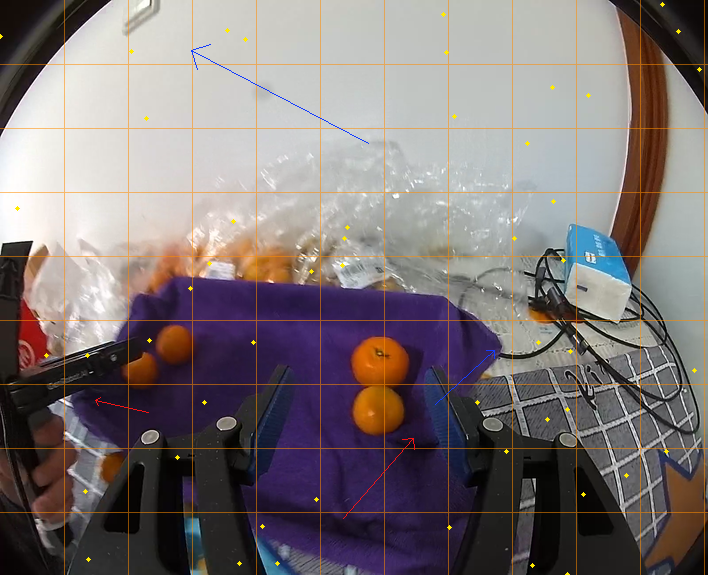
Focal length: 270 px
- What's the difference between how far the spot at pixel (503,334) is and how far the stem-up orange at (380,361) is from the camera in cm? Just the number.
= 5.1
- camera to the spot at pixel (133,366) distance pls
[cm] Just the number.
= 19.2
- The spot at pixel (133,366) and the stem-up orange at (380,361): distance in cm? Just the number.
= 23.4
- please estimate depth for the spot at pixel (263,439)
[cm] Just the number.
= 7.1
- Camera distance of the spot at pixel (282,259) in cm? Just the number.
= 32.0
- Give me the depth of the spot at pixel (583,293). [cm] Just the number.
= 23.9
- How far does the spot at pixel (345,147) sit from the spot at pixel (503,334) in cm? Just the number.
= 28.5
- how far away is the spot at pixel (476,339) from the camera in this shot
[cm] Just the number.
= 22.0
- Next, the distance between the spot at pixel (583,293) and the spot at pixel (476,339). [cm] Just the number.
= 16.5
